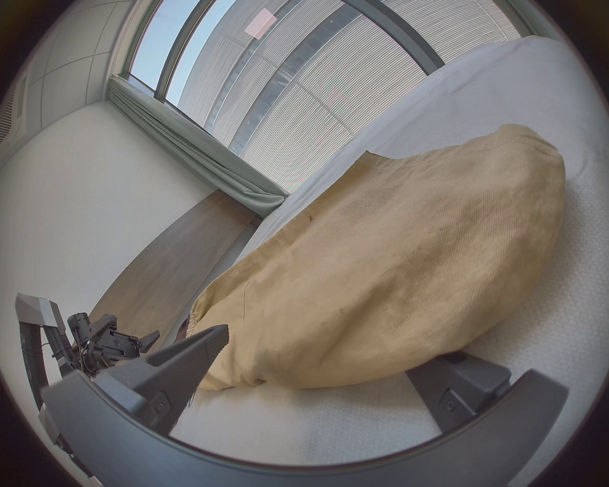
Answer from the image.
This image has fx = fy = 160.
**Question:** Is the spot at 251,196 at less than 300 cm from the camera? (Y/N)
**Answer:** Y.

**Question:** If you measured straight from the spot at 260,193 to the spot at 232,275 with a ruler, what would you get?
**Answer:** My estimate is 96.9 cm.

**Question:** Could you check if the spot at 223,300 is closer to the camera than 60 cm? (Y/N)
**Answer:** Y.

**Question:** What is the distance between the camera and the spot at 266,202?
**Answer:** It's roughly 117.0 cm from the lens.

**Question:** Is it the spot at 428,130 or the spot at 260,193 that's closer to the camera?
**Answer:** The spot at 428,130, it seems.

